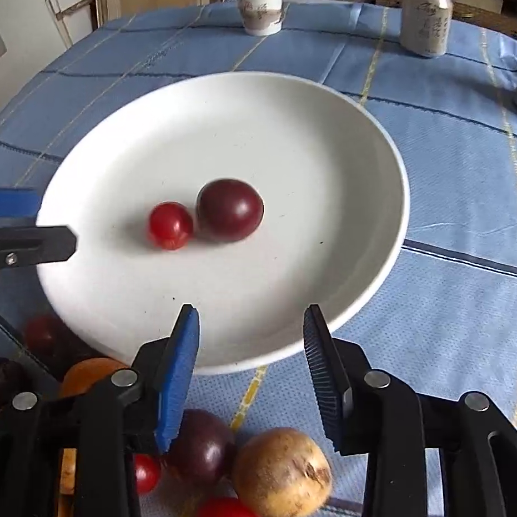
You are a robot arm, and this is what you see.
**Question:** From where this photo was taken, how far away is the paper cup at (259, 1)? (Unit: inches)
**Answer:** Estimated at 15.2 inches.

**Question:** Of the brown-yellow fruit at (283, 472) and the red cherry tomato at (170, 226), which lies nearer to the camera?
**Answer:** That would be the brown-yellow fruit.

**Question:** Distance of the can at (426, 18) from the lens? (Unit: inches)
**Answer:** The can at (426, 18) sits about 12.3 inches away.

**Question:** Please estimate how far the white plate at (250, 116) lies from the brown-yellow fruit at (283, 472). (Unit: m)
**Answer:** It comes to 0.263 metres.

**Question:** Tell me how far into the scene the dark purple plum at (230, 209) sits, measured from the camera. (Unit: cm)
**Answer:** That's 19.5 centimetres.

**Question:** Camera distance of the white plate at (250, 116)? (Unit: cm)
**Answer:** Its depth is about 28.7 centimetres.

